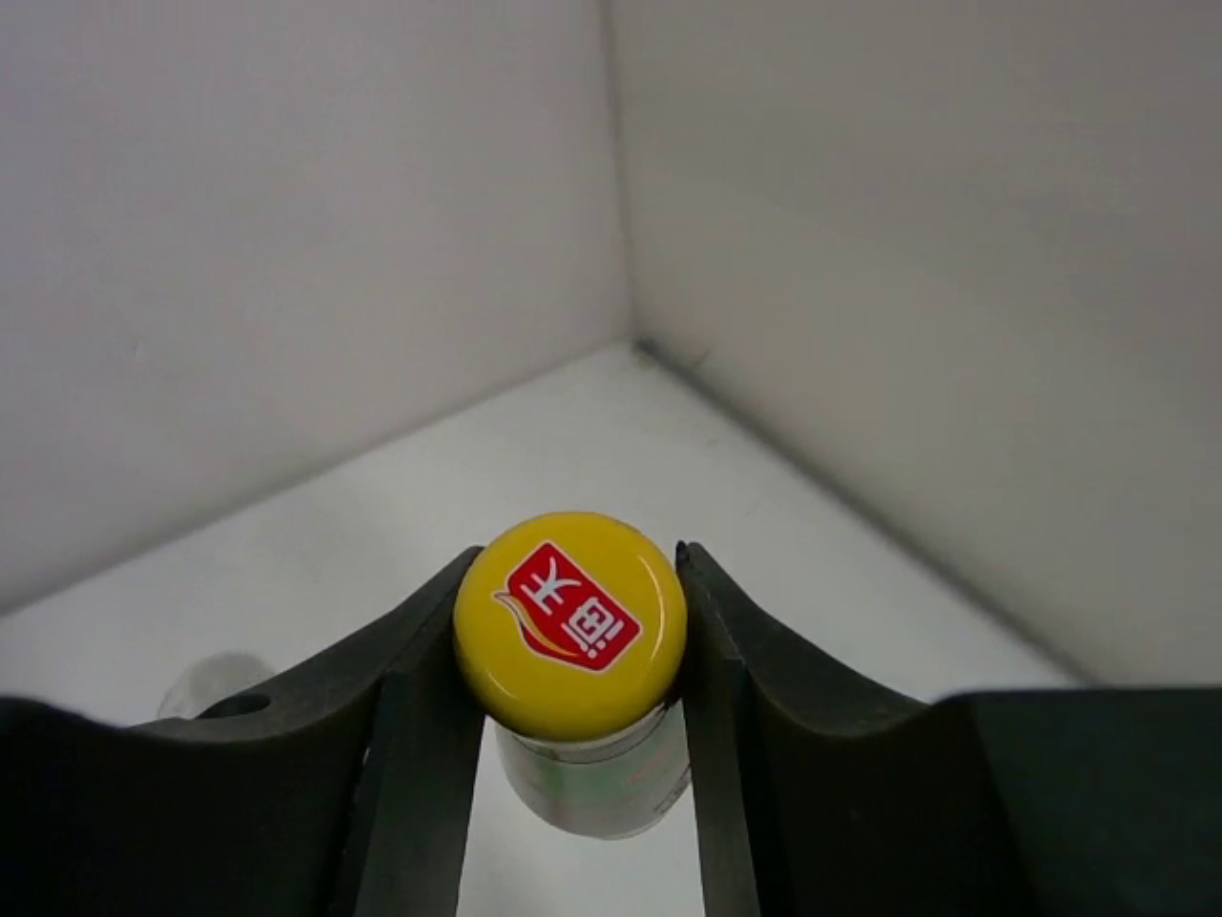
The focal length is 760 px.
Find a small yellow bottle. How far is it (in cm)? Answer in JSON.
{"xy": [569, 612], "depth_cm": 10.3}
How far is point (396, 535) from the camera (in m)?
0.641
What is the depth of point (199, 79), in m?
0.518
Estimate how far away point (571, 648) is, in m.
0.101
